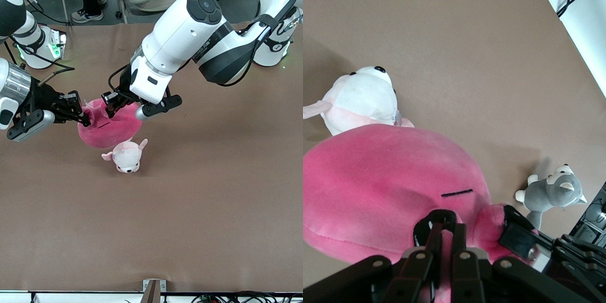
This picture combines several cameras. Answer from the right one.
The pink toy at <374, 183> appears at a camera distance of 19.3cm.
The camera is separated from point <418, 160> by 20.6cm.
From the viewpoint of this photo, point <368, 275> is 10.3cm away.
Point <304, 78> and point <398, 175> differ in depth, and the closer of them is point <398, 175>.
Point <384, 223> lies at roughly 18.0cm from the camera.
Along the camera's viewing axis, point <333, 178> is 19.2cm out.
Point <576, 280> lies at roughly 18.4cm from the camera.
